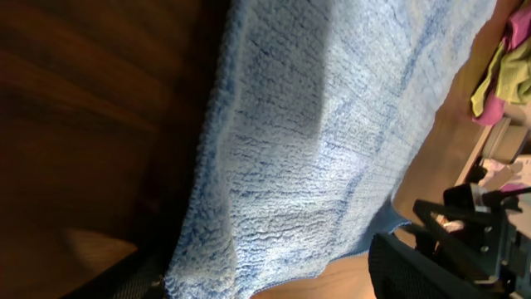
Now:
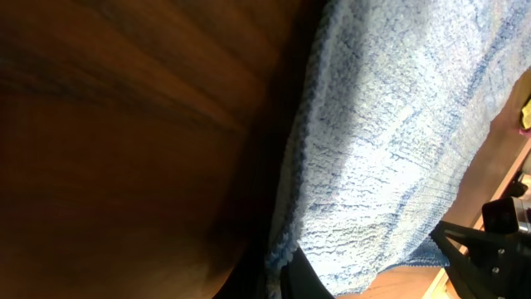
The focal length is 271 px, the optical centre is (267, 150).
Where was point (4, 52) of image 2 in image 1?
out of view
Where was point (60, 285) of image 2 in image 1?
out of view
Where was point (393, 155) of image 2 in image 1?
[329, 144]
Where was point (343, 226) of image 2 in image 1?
[286, 212]
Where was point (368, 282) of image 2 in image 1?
[322, 267]
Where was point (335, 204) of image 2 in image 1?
[271, 191]
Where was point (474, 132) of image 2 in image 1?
[419, 122]
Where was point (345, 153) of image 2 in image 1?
[271, 142]
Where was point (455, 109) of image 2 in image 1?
[390, 99]
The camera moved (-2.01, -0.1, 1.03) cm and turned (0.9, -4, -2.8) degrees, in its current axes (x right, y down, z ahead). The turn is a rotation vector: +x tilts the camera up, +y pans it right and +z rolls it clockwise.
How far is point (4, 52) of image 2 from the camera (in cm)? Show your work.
In image 1: out of view, so can't triangulate
Depth by eye ≈ 3.6 cm
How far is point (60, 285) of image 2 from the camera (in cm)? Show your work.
In image 1: out of view, so can't triangulate
Depth by eye ≈ 5.5 cm
